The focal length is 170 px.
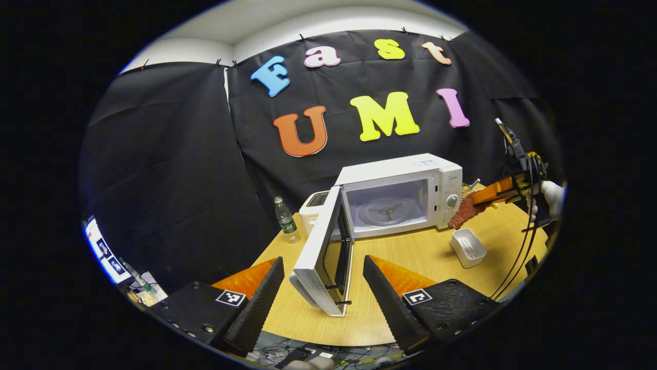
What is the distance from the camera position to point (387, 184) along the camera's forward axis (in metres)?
0.446

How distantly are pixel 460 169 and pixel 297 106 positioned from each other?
839 millimetres

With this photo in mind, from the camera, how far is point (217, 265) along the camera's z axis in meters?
0.663

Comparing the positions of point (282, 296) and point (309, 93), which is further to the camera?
point (309, 93)

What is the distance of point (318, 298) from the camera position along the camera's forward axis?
199 mm

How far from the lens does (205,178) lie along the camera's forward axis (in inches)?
26.36

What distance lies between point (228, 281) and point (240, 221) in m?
0.859

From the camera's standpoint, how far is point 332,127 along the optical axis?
822 mm

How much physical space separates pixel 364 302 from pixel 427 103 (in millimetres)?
1064

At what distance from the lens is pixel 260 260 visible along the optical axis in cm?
51.7

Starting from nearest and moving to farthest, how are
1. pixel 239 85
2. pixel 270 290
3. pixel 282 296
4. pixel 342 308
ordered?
pixel 270 290
pixel 342 308
pixel 282 296
pixel 239 85

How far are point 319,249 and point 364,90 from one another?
2.970 ft

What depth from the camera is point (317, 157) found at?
0.871 m

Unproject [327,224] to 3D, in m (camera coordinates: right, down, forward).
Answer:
(0.000, 0.071, 0.271)

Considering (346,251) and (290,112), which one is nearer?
(346,251)

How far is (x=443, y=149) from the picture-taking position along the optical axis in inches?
29.29

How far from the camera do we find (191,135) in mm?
587

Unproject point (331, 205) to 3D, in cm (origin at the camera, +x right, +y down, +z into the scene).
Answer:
(0.9, 4.4, 34.9)

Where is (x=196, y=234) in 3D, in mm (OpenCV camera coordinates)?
(-660, 270, 605)

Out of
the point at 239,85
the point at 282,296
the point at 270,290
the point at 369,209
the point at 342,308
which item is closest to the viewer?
the point at 270,290

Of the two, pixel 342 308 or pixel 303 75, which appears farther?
pixel 303 75

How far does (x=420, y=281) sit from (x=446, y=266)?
373 mm

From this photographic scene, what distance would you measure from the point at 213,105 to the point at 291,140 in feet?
1.797
